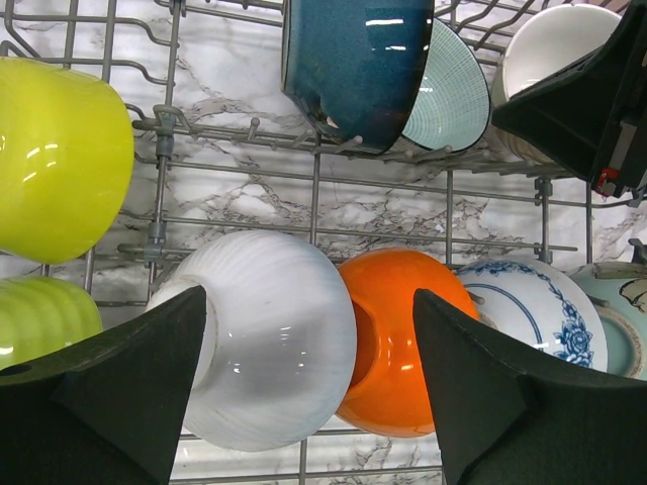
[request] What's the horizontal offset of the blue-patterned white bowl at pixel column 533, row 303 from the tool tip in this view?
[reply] Right by 12 cm.
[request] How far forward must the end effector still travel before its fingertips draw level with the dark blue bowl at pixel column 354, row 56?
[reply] 12 cm.
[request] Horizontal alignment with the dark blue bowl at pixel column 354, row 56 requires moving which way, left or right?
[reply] Right.
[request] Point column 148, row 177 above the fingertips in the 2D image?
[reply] Yes.
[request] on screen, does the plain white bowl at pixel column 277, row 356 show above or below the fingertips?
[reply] Below.
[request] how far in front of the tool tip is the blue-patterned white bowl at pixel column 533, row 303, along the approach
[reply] 4 cm.
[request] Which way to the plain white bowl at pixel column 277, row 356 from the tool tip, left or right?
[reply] Left.
